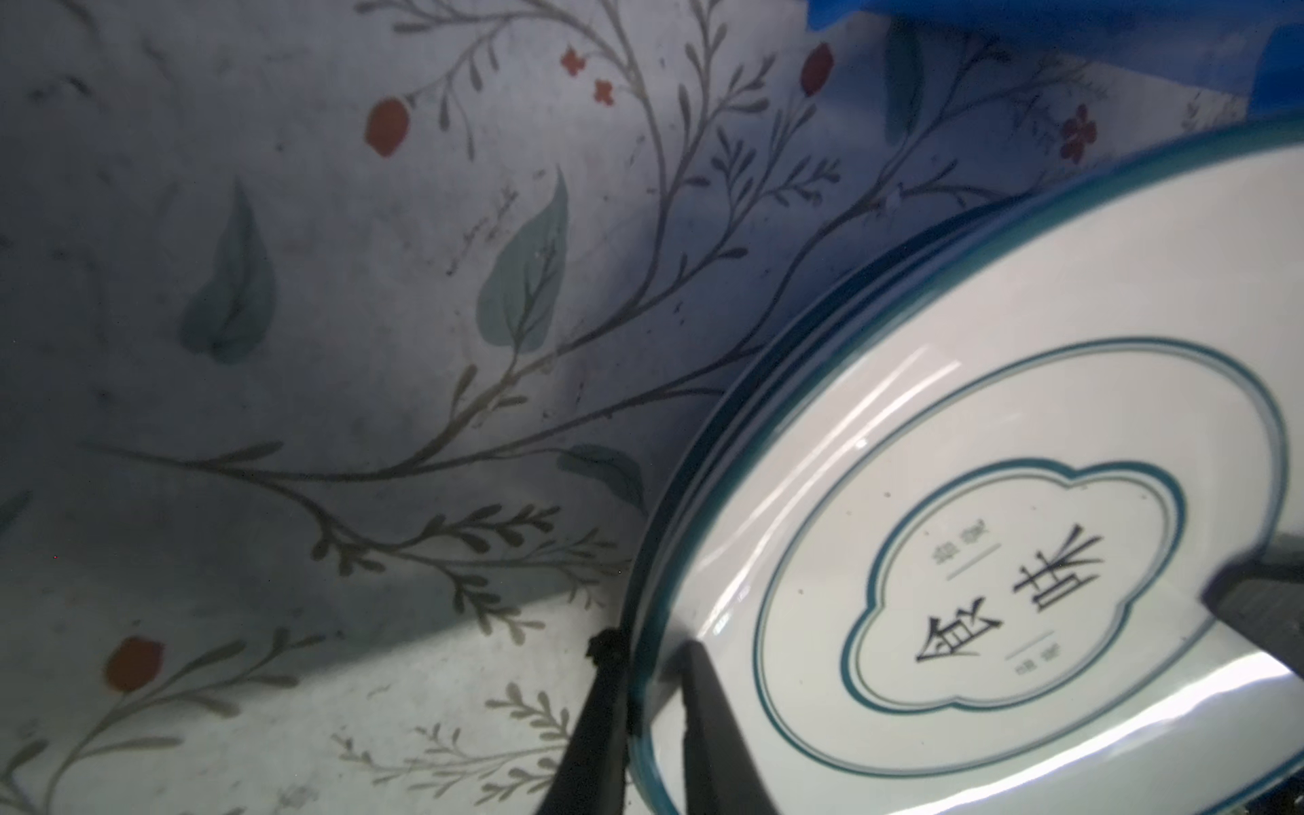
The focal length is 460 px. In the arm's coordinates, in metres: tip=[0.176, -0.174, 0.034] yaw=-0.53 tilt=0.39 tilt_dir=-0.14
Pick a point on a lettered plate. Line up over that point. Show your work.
Lettered plate: pixel (953, 545)
Spot straight below the gripper: (648, 672)
Error right in the picture ≈ 0.080 m
Error up in the picture ≈ 0.011 m
Picture right, in the arm's axes = (cos(yaw), sin(yaw)) = (cos(-0.53), sin(-0.53)) = (0.863, -0.506)
Picture up, in the arm's axes = (-sin(yaw), cos(yaw)) = (0.506, 0.863)
Move = error right × picture right + error up × picture up = 0.080 × (0.863, -0.506) + 0.011 × (0.506, 0.863) = (0.075, -0.031) m
New position = tip + move = (0.176, -0.174) + (0.075, -0.031) = (0.251, -0.205) m
Distance to move = √(0.075² + (-0.031)²) = 0.081 m
Lined up before moving (within 0.02 m)? 0.081 ≥ 0.02, so no
